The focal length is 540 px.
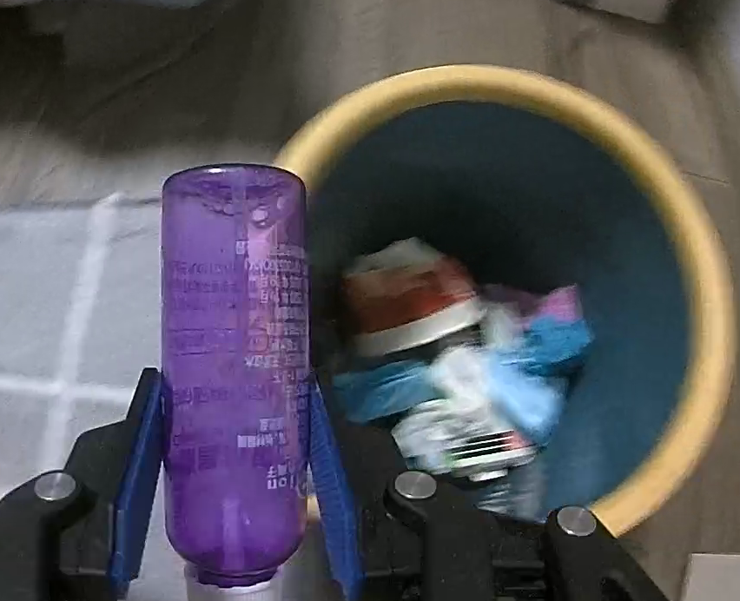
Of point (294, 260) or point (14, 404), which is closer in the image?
point (294, 260)

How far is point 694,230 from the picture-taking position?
0.862 feet

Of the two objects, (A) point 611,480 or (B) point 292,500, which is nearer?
(B) point 292,500

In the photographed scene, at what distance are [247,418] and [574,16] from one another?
32.44 inches

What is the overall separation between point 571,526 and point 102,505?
0.073 m

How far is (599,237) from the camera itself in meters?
0.338

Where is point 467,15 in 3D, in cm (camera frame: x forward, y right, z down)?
(67.7, 15.9, -39.4)

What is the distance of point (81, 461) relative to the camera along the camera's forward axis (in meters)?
0.079

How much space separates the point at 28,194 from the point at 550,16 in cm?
77.1

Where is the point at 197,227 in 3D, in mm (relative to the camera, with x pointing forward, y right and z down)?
(98, -33, -14)

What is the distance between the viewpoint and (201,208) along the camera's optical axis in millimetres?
98

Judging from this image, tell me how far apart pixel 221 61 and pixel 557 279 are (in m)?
0.492

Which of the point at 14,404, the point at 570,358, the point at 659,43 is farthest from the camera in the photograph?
the point at 659,43

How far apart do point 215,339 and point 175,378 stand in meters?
0.013

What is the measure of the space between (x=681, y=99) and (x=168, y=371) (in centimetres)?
81.2

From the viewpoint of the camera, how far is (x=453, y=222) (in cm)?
38.6

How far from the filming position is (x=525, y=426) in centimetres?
37.9

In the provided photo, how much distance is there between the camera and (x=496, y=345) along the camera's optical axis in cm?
41.2

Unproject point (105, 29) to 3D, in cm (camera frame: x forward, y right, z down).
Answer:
(51.6, -29.9, -32.3)

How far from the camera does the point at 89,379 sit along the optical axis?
246 millimetres

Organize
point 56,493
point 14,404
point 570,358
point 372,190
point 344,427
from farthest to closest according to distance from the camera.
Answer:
point 570,358 → point 372,190 → point 14,404 → point 344,427 → point 56,493

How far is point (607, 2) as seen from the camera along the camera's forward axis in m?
0.691
